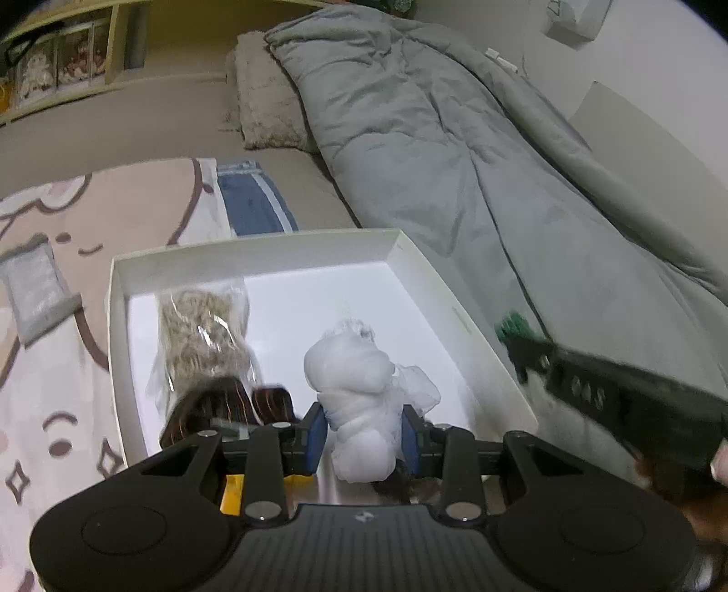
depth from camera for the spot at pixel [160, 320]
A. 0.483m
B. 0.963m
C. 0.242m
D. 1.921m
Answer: C
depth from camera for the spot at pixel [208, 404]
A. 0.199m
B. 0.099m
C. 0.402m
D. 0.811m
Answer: A
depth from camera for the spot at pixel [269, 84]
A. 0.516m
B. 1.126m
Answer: A
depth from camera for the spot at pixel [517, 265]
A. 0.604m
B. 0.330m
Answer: B
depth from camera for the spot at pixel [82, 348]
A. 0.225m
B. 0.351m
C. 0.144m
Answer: A
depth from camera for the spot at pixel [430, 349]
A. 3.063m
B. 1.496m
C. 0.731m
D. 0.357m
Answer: D
